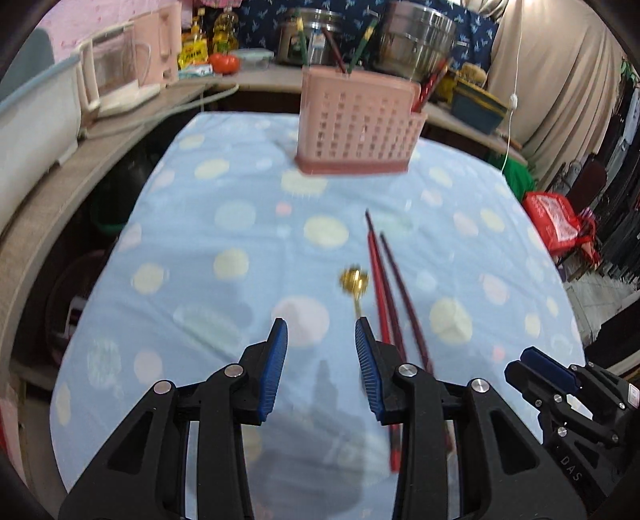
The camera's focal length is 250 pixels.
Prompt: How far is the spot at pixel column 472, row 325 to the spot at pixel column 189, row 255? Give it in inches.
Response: about 12.0 in

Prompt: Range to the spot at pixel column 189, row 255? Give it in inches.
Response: about 8.9 in

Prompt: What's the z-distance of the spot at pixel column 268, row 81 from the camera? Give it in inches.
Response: about 21.8 in

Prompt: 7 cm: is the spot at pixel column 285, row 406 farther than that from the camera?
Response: yes

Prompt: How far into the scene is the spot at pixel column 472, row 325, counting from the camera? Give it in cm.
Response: about 22.0 cm

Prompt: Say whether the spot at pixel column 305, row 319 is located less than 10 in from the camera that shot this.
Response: yes

